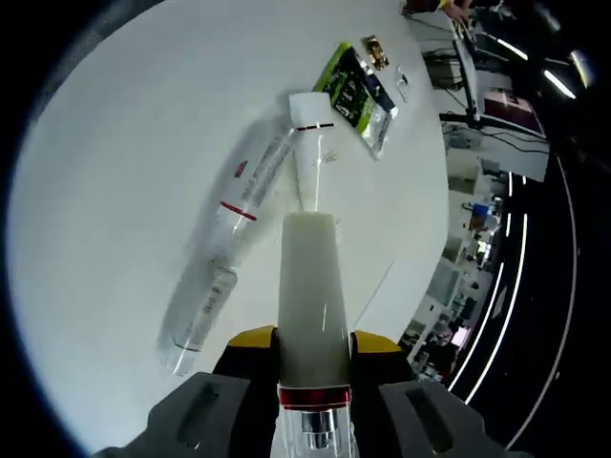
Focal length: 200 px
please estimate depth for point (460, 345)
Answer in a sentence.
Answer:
Looking through the camera, point (460, 345) is about 353.8 centimetres away.
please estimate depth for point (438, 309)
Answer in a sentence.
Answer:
Looking through the camera, point (438, 309) is about 197.6 centimetres away.
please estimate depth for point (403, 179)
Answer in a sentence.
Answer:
Looking through the camera, point (403, 179) is about 37.0 centimetres away.
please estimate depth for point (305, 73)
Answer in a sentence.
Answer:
Looking through the camera, point (305, 73) is about 16.1 centimetres away.
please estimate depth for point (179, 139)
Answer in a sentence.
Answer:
Looking through the camera, point (179, 139) is about 11.1 centimetres away.
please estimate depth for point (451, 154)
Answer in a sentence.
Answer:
Looking through the camera, point (451, 154) is about 285.0 centimetres away.
